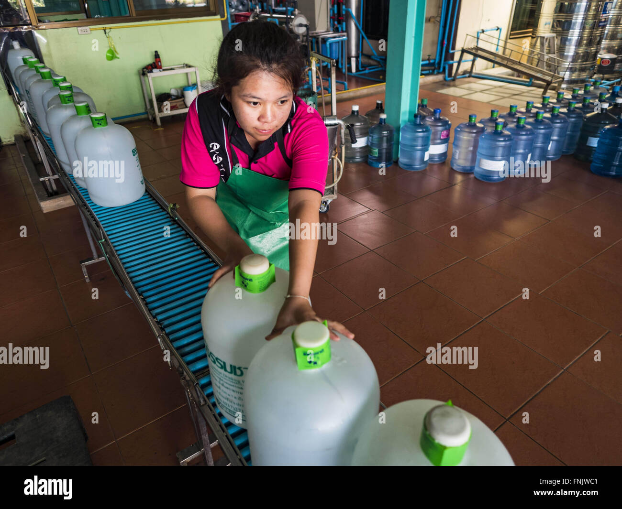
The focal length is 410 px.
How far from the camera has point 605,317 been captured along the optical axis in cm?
208

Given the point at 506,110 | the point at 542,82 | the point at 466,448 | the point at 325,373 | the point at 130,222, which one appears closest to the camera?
the point at 466,448

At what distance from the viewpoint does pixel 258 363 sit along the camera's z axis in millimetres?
634

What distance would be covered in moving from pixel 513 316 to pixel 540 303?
210 mm

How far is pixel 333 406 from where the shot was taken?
570 millimetres

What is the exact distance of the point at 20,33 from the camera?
4160 millimetres

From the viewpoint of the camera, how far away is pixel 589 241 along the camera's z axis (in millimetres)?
2701

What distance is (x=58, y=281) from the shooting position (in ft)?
8.09

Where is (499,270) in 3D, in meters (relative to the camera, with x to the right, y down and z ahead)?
(1.12, 0.09, 2.45)

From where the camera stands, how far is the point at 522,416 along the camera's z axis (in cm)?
163

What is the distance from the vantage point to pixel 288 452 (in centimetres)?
60

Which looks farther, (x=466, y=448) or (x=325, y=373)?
(x=325, y=373)

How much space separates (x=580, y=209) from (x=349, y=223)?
1750mm

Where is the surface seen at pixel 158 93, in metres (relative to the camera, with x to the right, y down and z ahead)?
(-1.97, -2.08, 5.29)

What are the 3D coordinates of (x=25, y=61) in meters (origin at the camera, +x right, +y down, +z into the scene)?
(-2.15, -1.46, 3.10)

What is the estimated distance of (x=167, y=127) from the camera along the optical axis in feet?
16.6

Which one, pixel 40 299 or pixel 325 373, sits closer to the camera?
pixel 325 373

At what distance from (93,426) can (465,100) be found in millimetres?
5951

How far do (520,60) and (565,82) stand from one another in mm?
1547

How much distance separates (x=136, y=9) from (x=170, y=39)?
516mm

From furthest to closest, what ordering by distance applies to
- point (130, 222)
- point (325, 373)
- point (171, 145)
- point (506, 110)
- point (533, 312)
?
point (506, 110)
point (171, 145)
point (533, 312)
point (130, 222)
point (325, 373)

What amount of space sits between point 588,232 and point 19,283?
3.67 meters

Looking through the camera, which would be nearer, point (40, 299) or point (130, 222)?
point (130, 222)
